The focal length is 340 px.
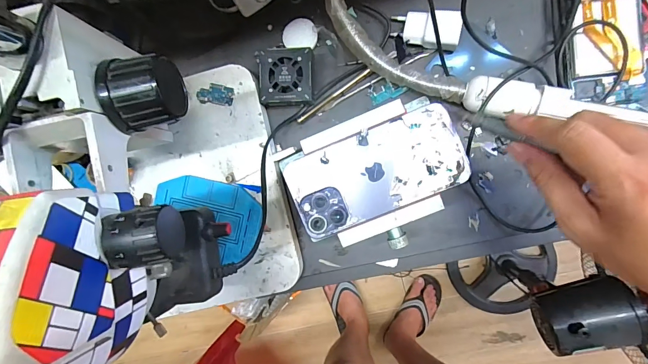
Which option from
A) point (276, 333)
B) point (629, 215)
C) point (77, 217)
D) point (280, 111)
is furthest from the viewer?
point (276, 333)

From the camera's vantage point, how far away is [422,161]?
1.021 ft

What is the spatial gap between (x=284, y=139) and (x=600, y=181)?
0.940 feet

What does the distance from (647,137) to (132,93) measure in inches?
12.32

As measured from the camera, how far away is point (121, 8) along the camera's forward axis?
1.287 ft

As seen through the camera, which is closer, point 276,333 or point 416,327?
point 416,327

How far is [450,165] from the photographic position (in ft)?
1.010

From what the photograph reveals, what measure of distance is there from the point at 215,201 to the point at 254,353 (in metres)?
0.956

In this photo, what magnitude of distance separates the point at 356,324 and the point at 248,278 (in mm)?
721

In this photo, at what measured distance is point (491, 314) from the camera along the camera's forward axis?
3.555 feet

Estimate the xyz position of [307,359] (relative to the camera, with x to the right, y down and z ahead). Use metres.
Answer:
(-0.056, 0.604, 1.170)

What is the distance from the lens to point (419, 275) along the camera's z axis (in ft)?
3.665

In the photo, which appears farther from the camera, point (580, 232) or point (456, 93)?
point (456, 93)

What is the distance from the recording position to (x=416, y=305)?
1.082 meters

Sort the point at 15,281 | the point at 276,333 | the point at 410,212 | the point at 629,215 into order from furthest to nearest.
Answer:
the point at 276,333, the point at 410,212, the point at 629,215, the point at 15,281

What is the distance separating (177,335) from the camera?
123.2cm

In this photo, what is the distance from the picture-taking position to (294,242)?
37.5 cm

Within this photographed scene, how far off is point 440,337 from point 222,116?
1.049 meters

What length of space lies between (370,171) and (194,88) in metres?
0.214

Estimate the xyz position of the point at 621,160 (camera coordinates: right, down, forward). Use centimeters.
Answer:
(16.8, -1.2, 19.6)

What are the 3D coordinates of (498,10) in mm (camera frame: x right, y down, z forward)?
(187, -184, 370)

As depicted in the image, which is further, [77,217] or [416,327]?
[416,327]

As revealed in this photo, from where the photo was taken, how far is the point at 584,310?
1.864 feet
